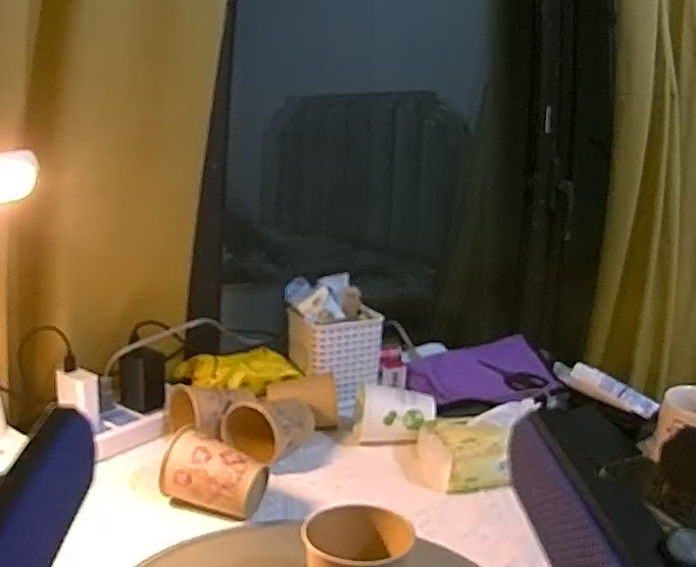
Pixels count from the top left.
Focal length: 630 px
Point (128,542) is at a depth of 0.472 m.
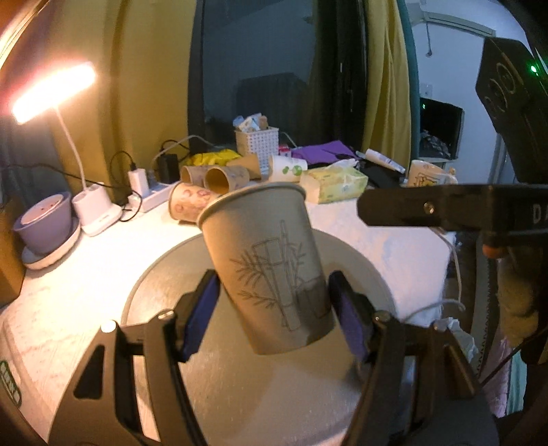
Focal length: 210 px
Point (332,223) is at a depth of 0.348 m.
